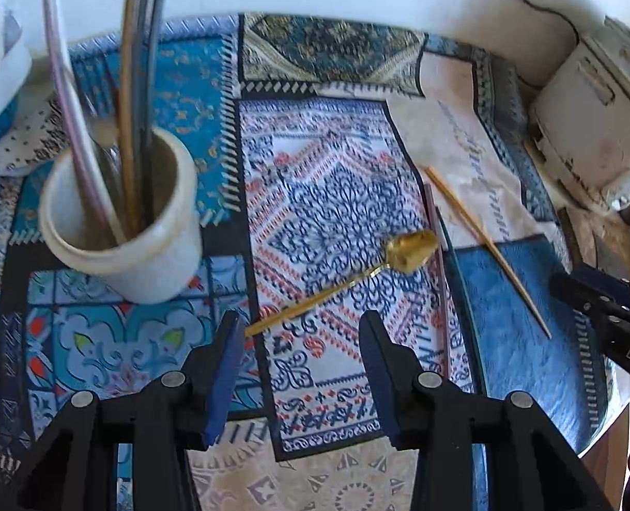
| farther target (the gold spoon near <409, 252>, the white cup near <132, 227>) | gold spoon |
| depth to the spot at pixel <145, 301> (centimeters) | 20 |
| the spot at pixel <108, 269> depth from viewpoint (centimeters) | 12 |
| the spot at pixel <516, 104> distance from viewpoint (centimeters) | 37 |
| the white cup near <132, 227> to the gold spoon near <409, 252> straight line (centimeters) | 21 |
| the spot at pixel <185, 351> camera range (centimeters) | 20 |
| closer: the spot at pixel <38, 167> or the spot at pixel <242, 49> | spot at pixel <38, 167> |
| the spot at pixel <358, 460> distance from viewpoint (centimeters) | 20 |
